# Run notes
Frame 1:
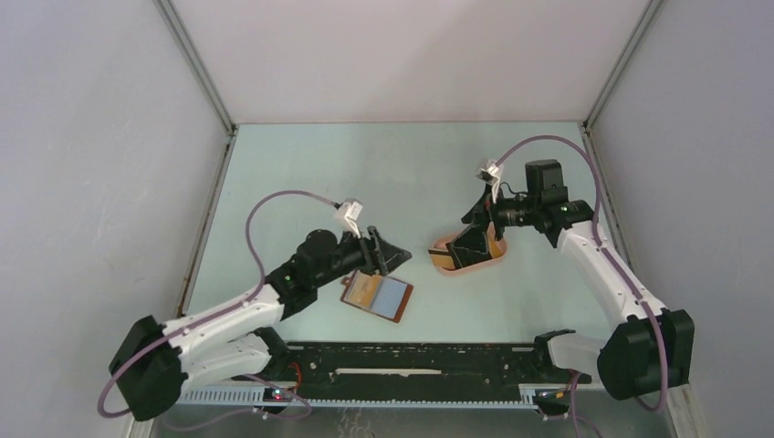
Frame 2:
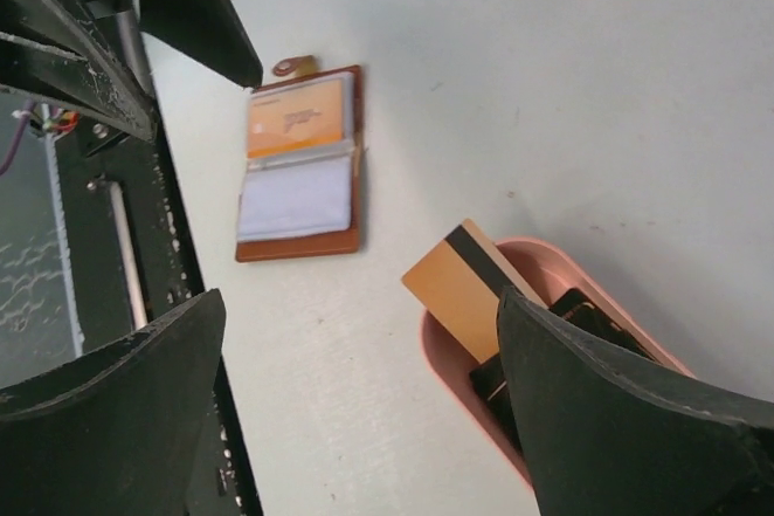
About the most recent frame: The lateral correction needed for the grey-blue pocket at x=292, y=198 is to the left.
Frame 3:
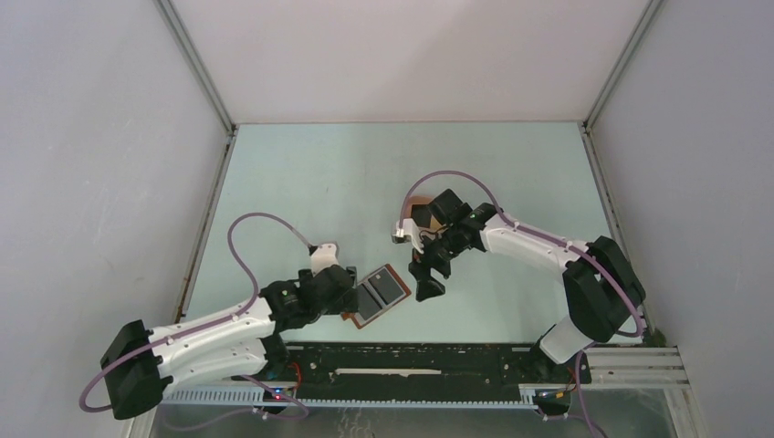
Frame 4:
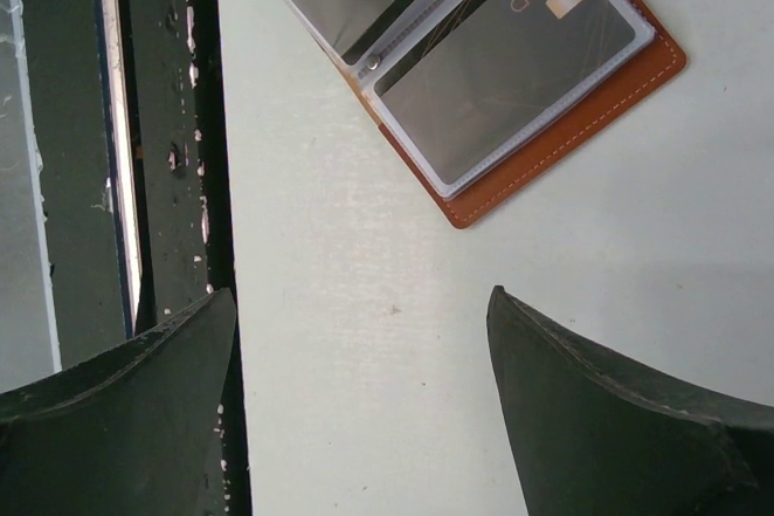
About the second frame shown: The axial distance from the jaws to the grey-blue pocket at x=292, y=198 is nineteen centimetres.
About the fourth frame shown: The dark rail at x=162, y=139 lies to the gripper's left.
